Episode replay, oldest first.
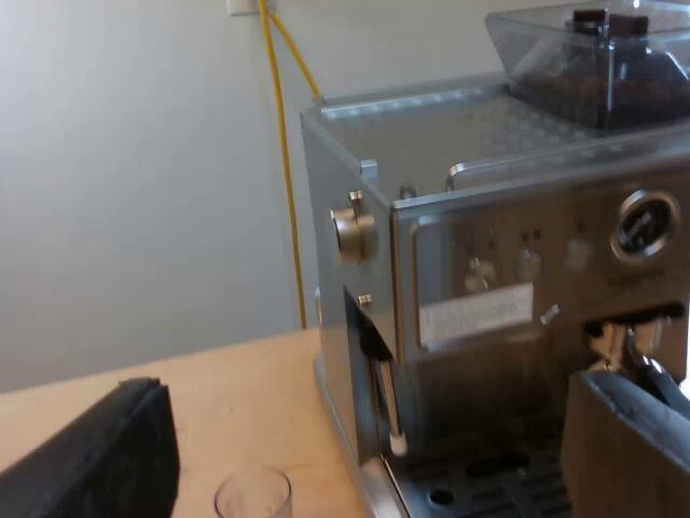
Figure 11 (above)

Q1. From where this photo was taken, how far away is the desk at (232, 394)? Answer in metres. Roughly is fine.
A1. 0.72 metres

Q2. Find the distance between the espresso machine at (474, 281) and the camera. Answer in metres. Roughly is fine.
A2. 0.35 metres

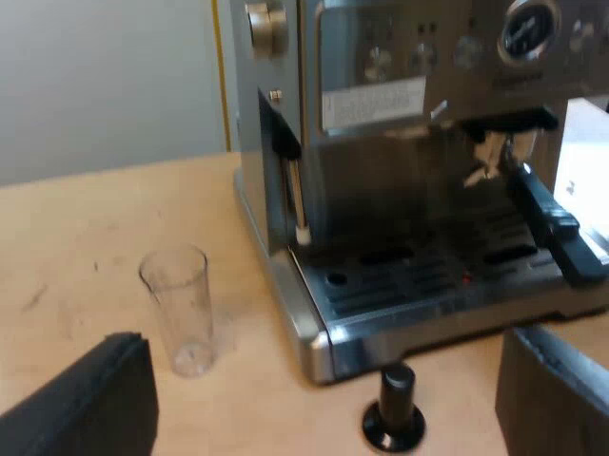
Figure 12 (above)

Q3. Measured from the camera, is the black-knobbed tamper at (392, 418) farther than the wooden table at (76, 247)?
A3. no

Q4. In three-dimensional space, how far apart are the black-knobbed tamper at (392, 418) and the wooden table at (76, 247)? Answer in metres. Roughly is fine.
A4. 0.41 metres

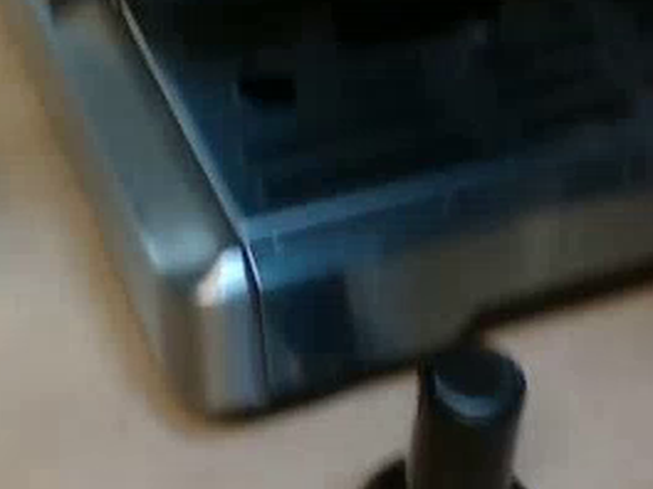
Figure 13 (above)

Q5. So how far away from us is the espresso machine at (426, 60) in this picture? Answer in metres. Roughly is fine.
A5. 0.45 metres

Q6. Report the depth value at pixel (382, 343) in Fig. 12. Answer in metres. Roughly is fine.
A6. 0.48 metres

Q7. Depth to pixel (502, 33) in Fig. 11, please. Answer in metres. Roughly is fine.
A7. 0.49 metres

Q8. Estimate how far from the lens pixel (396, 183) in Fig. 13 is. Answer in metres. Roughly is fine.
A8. 0.41 metres

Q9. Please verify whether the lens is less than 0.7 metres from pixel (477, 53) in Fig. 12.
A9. yes

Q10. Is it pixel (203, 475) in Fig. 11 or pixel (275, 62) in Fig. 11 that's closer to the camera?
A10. pixel (203, 475) in Fig. 11

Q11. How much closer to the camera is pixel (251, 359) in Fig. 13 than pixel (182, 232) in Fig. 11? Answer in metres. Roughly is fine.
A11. 0.80 metres

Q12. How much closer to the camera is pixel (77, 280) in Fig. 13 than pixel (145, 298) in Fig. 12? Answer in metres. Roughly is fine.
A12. 0.12 metres

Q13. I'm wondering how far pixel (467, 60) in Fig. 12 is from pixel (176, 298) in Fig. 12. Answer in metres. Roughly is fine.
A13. 0.27 metres

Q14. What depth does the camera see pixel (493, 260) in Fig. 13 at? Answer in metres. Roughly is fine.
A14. 0.42 metres

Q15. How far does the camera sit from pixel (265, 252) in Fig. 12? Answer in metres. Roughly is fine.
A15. 0.56 metres

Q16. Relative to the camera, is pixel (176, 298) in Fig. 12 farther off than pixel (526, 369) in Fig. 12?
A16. yes

